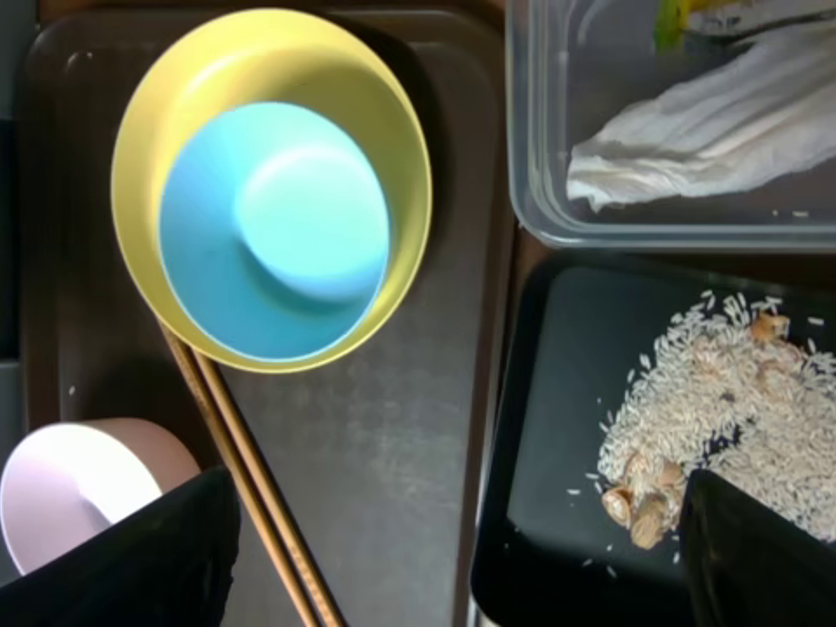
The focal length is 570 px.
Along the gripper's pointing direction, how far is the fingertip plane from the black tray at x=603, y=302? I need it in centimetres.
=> ~18.4 cm
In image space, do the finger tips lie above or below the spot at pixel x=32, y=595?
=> above
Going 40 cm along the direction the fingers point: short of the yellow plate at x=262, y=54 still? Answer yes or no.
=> no
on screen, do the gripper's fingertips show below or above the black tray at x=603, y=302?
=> below
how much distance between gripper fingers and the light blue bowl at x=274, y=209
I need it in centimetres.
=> ~25.2 cm
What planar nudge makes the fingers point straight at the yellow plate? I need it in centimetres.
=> 10.2 cm to the left and 7.1 cm up
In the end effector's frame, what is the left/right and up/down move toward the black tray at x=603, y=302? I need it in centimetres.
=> 7.3 cm to the right and 4.1 cm down
